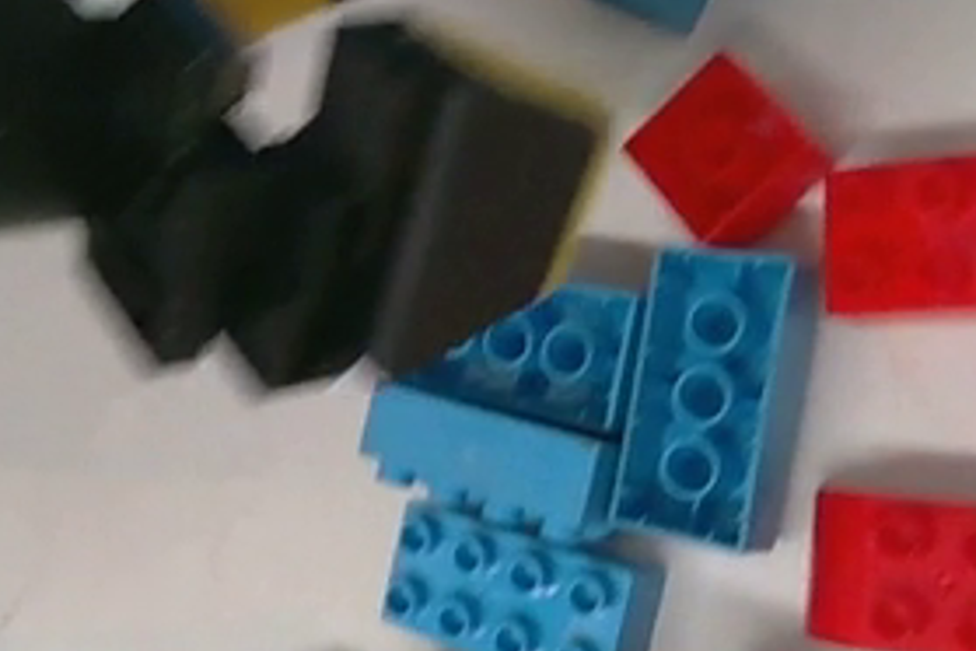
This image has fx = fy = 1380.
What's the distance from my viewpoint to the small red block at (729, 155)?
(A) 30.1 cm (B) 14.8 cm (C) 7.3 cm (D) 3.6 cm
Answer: (A)
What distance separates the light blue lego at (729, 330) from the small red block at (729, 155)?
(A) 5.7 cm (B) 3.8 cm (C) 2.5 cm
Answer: (B)
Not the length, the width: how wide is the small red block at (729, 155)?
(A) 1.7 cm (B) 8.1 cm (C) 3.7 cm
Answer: (C)
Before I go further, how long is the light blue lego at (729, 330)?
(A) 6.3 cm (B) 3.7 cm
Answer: (A)
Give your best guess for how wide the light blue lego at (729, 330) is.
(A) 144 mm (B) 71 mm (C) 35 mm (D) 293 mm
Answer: (C)
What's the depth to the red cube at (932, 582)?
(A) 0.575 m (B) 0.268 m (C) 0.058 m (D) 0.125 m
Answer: (B)
